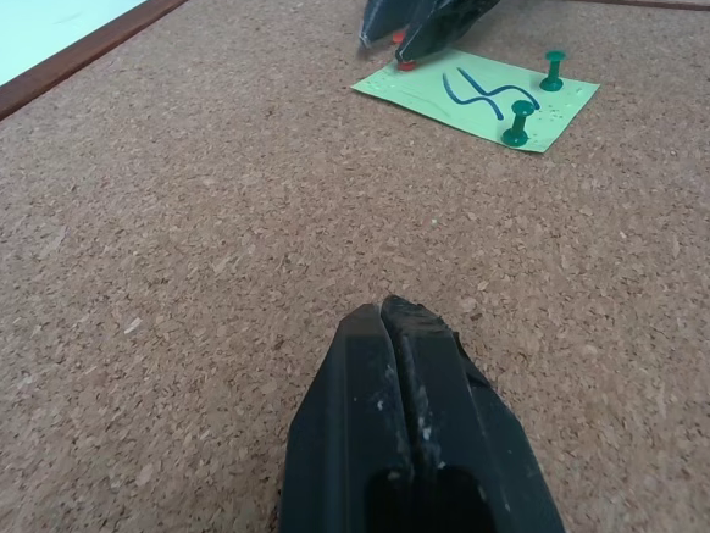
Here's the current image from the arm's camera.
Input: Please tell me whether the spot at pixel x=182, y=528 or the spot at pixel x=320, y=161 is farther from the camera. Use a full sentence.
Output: Between the spot at pixel x=182, y=528 and the spot at pixel x=320, y=161, the one lying at greater depth is the spot at pixel x=320, y=161.
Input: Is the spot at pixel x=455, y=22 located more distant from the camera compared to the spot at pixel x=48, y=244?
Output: yep
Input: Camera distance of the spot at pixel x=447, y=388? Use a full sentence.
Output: From where the picture was taken, the spot at pixel x=447, y=388 is about 67 mm away.
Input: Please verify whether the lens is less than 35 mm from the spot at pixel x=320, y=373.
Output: nope
